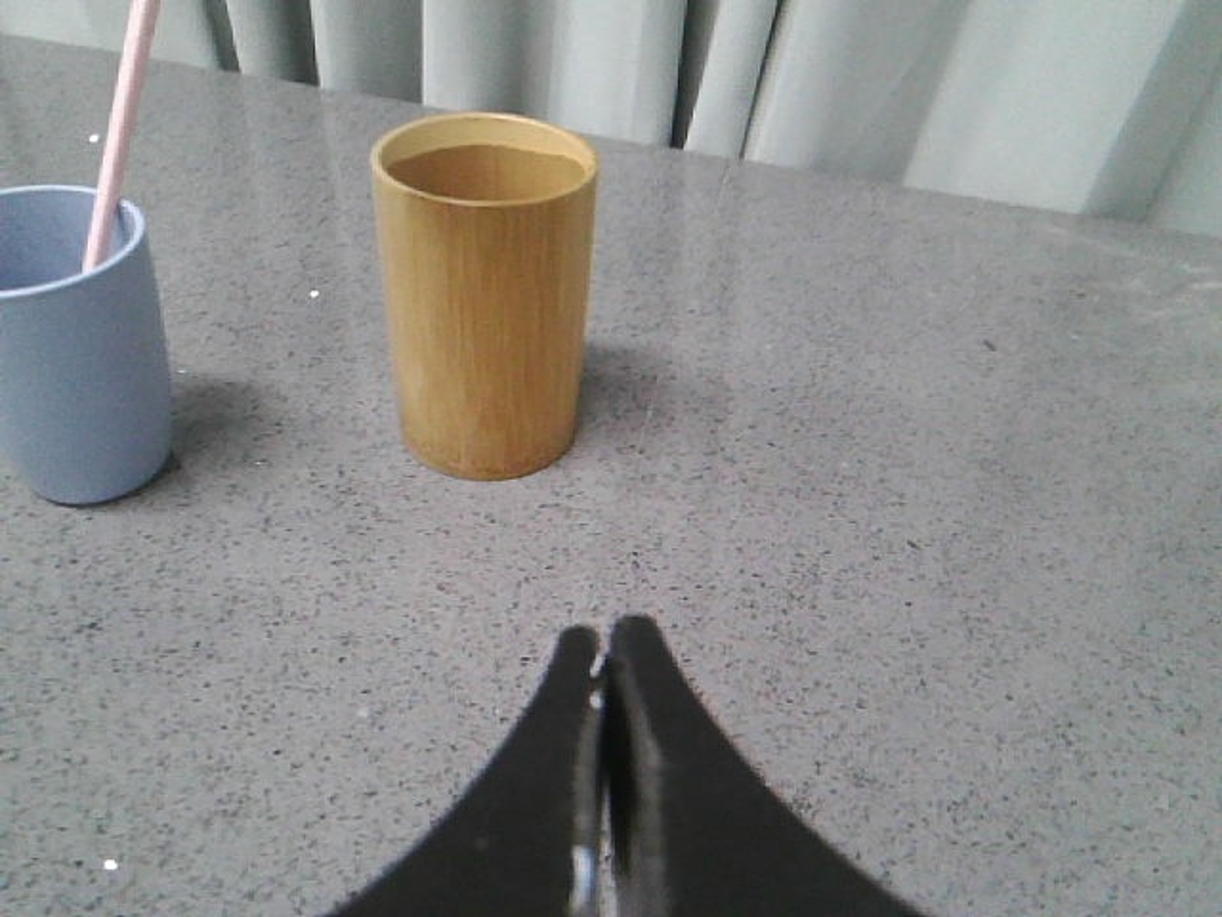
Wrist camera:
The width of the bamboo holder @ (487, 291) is 7.6 centimeters.
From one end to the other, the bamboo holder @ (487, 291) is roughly 14.7 centimeters.
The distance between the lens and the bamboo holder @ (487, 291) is 33.5 centimeters.
